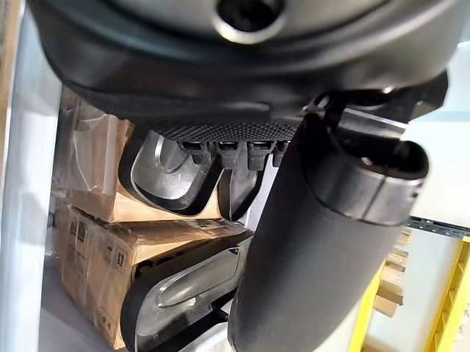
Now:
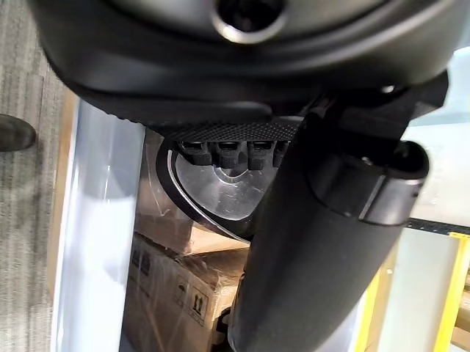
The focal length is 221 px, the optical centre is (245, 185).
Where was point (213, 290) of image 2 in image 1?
[131, 247]
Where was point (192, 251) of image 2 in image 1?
[115, 219]
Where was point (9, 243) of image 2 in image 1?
out of view
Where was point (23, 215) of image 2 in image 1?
out of view
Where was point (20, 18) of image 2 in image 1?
out of view
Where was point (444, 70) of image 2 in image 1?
on the gripper
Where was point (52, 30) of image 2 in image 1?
on the gripper
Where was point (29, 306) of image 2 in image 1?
out of view
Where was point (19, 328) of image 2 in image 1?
out of view
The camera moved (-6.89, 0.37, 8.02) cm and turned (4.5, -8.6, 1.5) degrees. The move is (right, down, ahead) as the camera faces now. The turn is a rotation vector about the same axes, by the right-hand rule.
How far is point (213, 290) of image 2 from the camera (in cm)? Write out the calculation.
Match in image 1: (131, 247)
Lens distortion: small
With the camera's turn undone = (131, 247) rotated by (-4.5, 8.6, -1.5) degrees = (170, 264)
Parallax in x = 170 − 213 = -43 px
Pixels from centre = 170 − 245 = -75 px
Depth = (focal length × move right − pixels from centre × move ahead) ÷ parallax = (221 × (-6.89) − (-75) × 8.02) ÷ (-43) = (-1522.69 − (-601.5)) ÷ (-43) = -921.19 ÷ (-43) = 21.4 cm
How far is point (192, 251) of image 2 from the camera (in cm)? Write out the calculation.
Match in image 1: (115, 219)
Lens distortion: small
With the camera's turn undone = (115, 219) rotated by (-4.5, 8.6, -1.5) degrees = (156, 237)
Parallax in x = 156 − 192 = -36 px
Pixels from centre = 156 − 245 = -89 px
Depth = (focal length × move right − pixels from centre × move ahead) ÷ parallax = (221 × (-6.89) − (-89) × 8.02) ÷ (-36) = (-1522.69 − (-713.78)) ÷ (-36) = -808.91 ÷ (-36) = 22.5 cm
